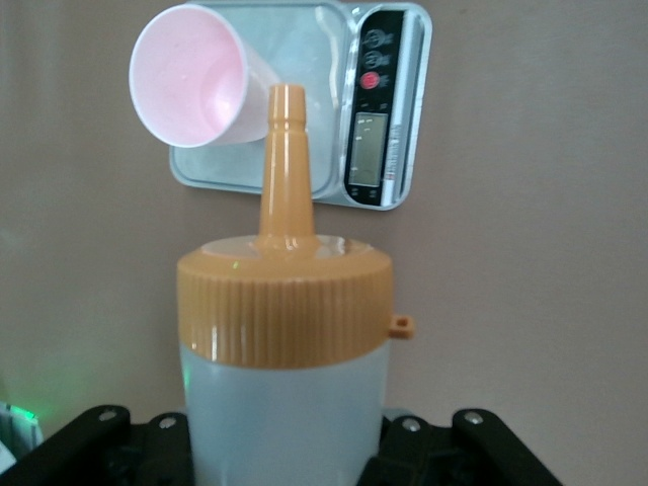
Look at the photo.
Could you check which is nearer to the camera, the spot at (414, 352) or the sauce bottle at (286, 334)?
the sauce bottle at (286, 334)
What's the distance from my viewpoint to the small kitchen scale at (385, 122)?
0.293 m
